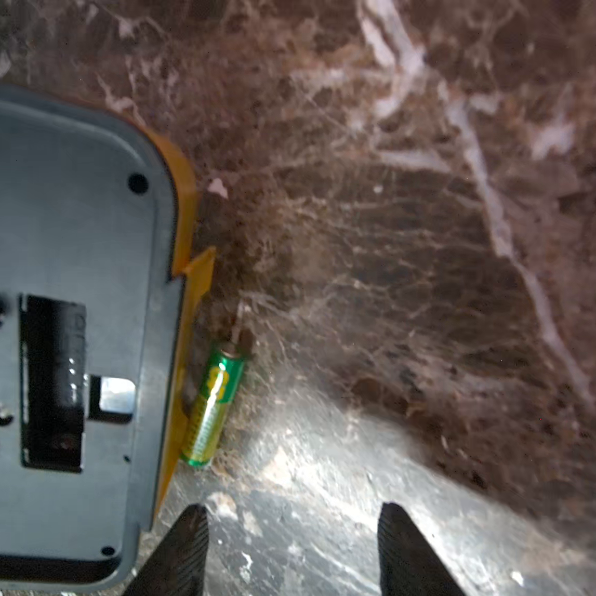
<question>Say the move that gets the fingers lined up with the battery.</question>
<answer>left: 2.9 centimetres and up: 0.3 centimetres</answer>
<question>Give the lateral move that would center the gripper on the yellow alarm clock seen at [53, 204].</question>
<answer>left: 5.6 centimetres</answer>
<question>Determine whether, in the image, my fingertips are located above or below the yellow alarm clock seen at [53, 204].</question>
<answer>below</answer>
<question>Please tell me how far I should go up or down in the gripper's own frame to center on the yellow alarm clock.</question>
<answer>up: 7.4 centimetres</answer>
